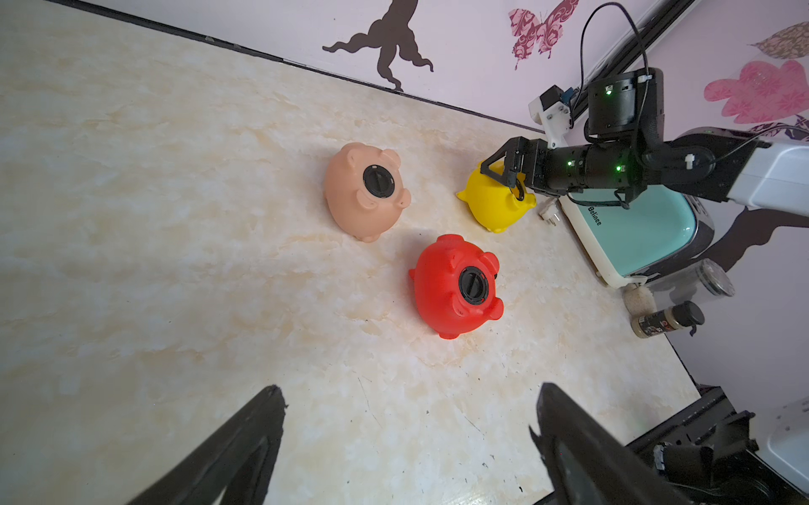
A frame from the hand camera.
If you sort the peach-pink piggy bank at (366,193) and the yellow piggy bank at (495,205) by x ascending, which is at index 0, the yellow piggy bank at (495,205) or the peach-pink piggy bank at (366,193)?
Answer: the peach-pink piggy bank
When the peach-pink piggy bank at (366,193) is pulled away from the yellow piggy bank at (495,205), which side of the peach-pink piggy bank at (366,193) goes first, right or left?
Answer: left
